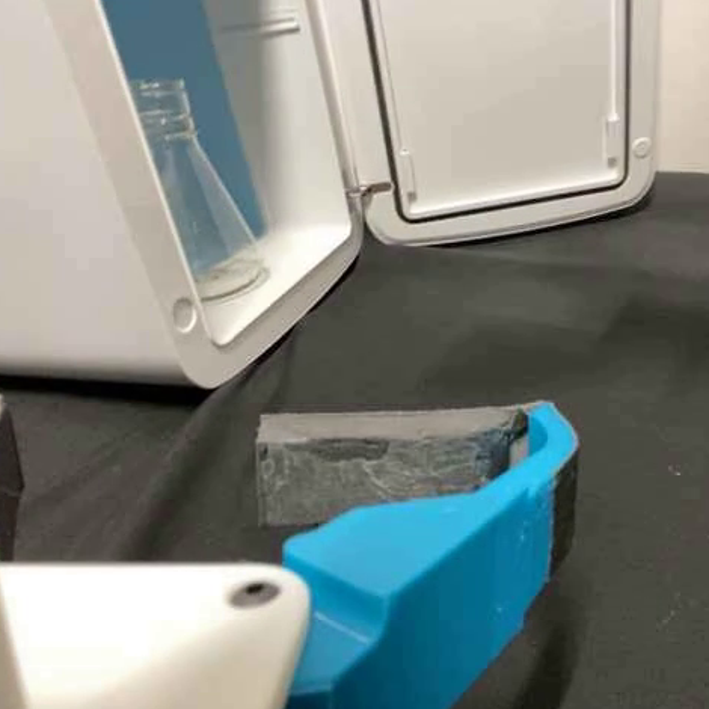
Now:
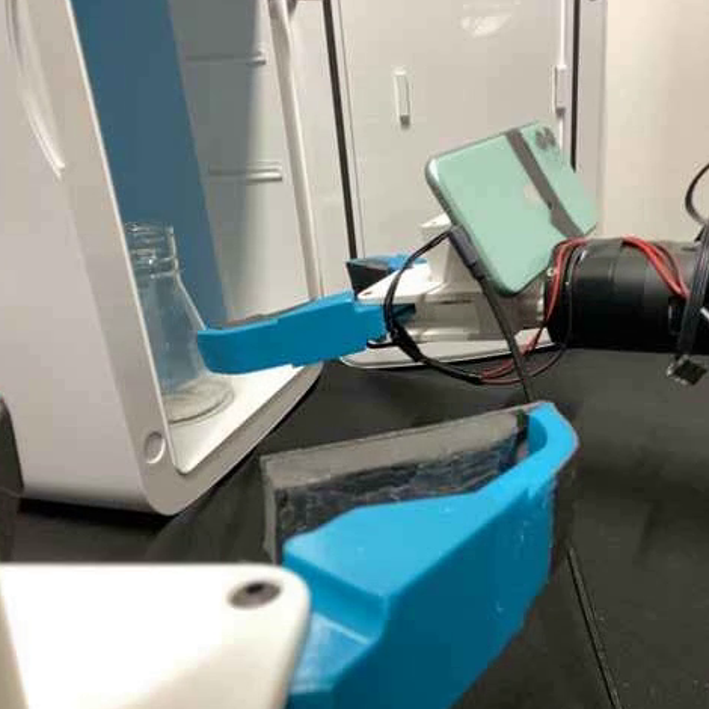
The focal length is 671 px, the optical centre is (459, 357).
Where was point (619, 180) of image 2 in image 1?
[680, 16]
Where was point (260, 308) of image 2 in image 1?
[288, 184]
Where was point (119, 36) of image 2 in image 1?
out of view
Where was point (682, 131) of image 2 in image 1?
out of view
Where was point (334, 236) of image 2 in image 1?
[361, 94]
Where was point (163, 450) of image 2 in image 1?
[195, 319]
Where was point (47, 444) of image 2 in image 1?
[73, 318]
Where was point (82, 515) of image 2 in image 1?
[121, 395]
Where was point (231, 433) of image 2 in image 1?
[267, 309]
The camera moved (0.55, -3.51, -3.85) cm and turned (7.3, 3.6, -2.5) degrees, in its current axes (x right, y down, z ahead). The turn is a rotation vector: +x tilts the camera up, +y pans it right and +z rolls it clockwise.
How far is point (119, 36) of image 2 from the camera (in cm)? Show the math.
Same point in image 1: out of view, so can't triangulate
Depth ~ 48.1 cm
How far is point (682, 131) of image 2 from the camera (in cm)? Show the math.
Same point in image 1: out of view, so can't triangulate
Depth ~ 67.4 cm
